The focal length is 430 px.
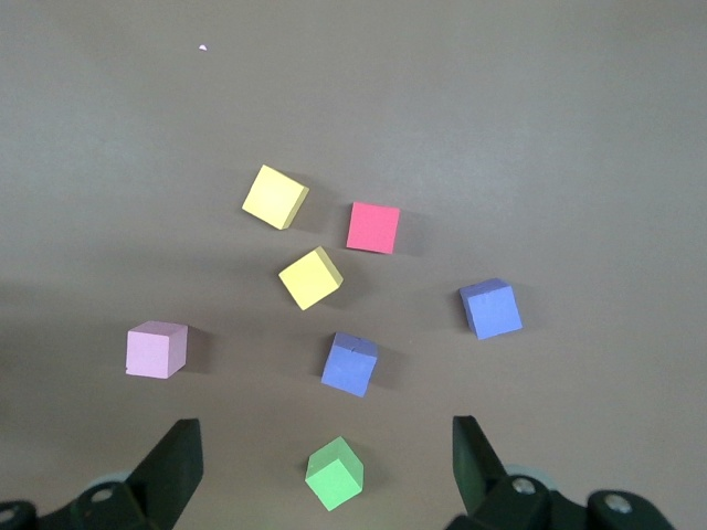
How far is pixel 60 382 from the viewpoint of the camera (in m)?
0.667

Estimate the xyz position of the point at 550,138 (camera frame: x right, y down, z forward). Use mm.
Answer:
(263, -173, 574)

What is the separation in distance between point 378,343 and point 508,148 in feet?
1.081

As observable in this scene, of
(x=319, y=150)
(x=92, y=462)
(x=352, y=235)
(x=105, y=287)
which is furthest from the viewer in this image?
(x=92, y=462)

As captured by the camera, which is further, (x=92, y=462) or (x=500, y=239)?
(x=92, y=462)

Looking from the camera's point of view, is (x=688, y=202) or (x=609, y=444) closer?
(x=688, y=202)

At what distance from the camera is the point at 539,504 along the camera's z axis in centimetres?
9.7

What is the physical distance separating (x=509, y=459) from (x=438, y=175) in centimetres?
44.0

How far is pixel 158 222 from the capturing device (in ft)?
2.041

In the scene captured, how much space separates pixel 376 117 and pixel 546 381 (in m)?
0.451

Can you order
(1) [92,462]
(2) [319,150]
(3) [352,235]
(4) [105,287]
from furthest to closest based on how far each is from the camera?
(1) [92,462], (4) [105,287], (2) [319,150], (3) [352,235]

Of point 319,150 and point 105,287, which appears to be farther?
point 105,287

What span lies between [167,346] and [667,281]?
0.698m

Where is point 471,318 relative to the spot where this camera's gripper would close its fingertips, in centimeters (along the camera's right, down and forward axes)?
(16.5, 1.0, 41.2)

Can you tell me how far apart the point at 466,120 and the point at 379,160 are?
0.129m

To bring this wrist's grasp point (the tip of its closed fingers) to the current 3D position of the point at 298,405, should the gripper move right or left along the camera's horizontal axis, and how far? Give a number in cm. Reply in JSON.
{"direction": "left", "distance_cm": 7.6}

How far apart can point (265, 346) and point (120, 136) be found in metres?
0.367

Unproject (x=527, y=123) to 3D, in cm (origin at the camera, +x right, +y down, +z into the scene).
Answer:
(23.1, -19.4, 57.3)

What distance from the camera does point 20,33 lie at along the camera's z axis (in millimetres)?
594

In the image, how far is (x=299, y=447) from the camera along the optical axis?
659 millimetres

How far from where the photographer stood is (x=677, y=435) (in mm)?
622

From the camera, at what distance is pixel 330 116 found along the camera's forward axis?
0.588m

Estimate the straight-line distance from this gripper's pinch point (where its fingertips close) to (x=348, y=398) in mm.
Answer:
499

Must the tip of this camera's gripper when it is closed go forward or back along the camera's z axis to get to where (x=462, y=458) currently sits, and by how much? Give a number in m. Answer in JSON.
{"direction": "back", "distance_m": 0.029}

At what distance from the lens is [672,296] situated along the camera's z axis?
59.4 cm

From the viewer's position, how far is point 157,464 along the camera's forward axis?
0.383ft

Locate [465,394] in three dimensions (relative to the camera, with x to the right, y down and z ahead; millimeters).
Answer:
(162, 190, 633)
